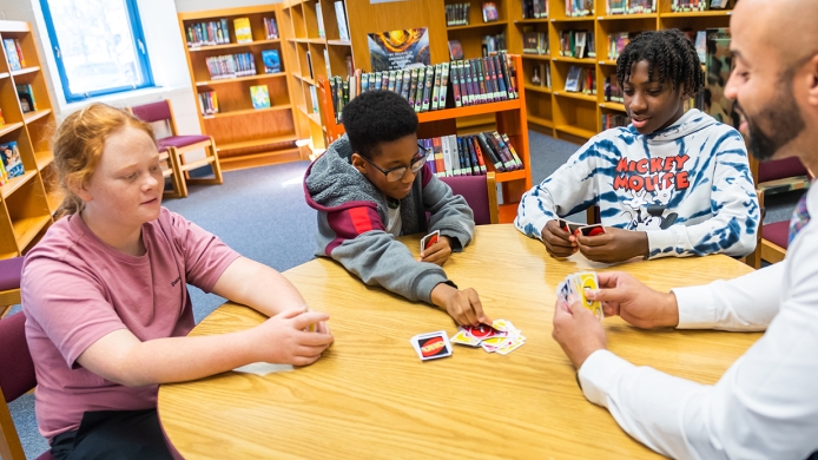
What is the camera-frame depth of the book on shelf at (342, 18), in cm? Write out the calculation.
Edges: (338, 0), (345, 41)
Real size across the view ≈ 30.9 cm
Apparent size = √((345 − 338)² + (41 − 0)²) = 42 px
Focal length ≈ 610 px
Depth = focal length × real size ÷ apparent size = 610 × 30.9 ÷ 42 = 448.8 cm
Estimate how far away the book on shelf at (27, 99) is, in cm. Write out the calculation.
Edges: (22, 84), (29, 111)
Real size across the view ≈ 25.1 cm
Apparent size = √((29 − 22)² + (111 − 84)²) = 28 px
Depth = focal length × real size ÷ apparent size = 610 × 25.1 ÷ 28 = 546.8 cm
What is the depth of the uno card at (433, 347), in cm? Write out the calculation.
Edges: (413, 348), (450, 342)
Real size across the view ≈ 8.2 cm
Apparent size = √((450 − 413)² + (348 − 342)²) = 37 px
Depth = focal length × real size ÷ apparent size = 610 × 8.2 ÷ 37 = 135.2 cm
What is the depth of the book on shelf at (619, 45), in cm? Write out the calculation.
Edges: (628, 31), (608, 58)
Real size across the view ≈ 37.2 cm
Apparent size = √((628 − 608)² + (58 − 31)²) = 34 px
Depth = focal length × real size ÷ apparent size = 610 × 37.2 ÷ 34 = 667.4 cm
